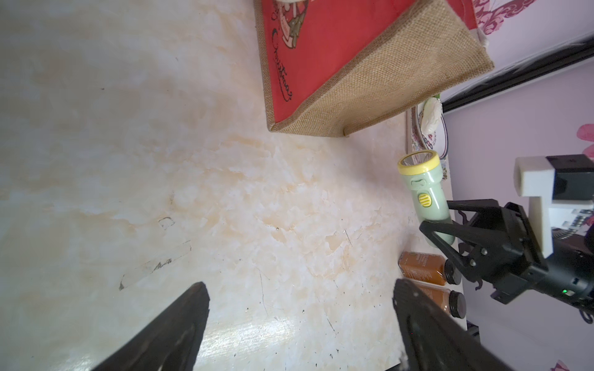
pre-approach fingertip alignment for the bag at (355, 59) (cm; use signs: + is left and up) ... (-5, 9)
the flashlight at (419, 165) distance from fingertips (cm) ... 21
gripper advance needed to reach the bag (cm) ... 16
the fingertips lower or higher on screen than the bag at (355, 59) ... lower
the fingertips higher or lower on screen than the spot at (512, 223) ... lower
